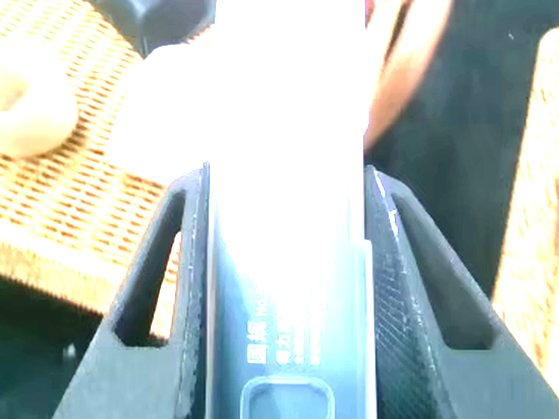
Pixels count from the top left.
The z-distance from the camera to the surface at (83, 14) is 13.3 inches.
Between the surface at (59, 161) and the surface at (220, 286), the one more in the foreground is the surface at (220, 286).
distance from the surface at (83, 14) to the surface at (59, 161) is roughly 4.7 inches
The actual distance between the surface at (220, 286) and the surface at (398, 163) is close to 8.8 inches.
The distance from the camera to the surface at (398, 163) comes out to 12.1 inches.
